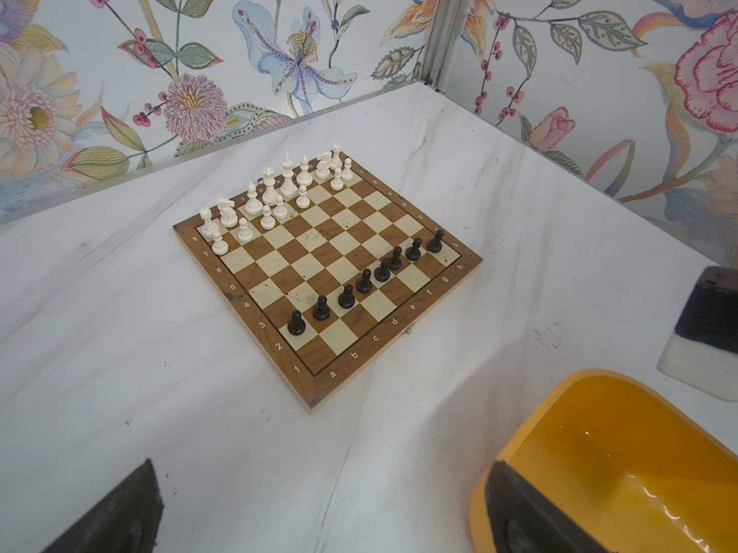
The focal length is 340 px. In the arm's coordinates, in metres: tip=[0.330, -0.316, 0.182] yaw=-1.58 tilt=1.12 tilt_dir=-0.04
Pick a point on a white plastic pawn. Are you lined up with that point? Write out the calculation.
White plastic pawn: at (219, 246)
Going straight down, the gripper lands at: (306, 536)
Error right in the picture ≈ -0.094 m
Error up in the picture ≈ 0.228 m
Picture right, in the arm's axes = (cos(yaw), sin(yaw)) = (cos(-1.58), sin(-1.58)) = (-0.009, -1.000)
Picture up, in the arm's axes = (-sin(yaw), cos(yaw)) = (1.000, -0.009)
Move = error right · picture right + error up · picture up = -0.094 · (-0.009, -1.000) + 0.228 · (1.000, -0.009) = (0.229, 0.092) m
Target = tip + move = (0.330, -0.316) + (0.229, 0.092) = (0.559, -0.224) m
Distance to move = √(0.229² + 0.092²) = 0.247 m
Lined up (within 0.02 m)? 0.247 ≥ 0.02, so no
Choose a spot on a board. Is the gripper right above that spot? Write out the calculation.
Board: at (296, 263)
Going straight down, the gripper lands at: (306, 536)
Error right in the picture ≈ -0.016 m
Error up in the picture ≈ 0.215 m
Picture right, in the arm's axes = (cos(yaw), sin(yaw)) = (cos(-1.58), sin(-1.58)) = (-0.009, -1.000)
Picture up, in the arm's axes = (-sin(yaw), cos(yaw)) = (1.000, -0.009)
Move = error right · picture right + error up · picture up = -0.016 · (-0.009, -1.000) + 0.215 · (1.000, -0.009) = (0.215, 0.014) m
Target = tip + move = (0.330, -0.316) + (0.215, 0.014) = (0.545, -0.302) m
Distance to move = √(0.215² + 0.014²) = 0.215 m
Lined up (within 0.02 m)? 0.215 ≥ 0.02, so no
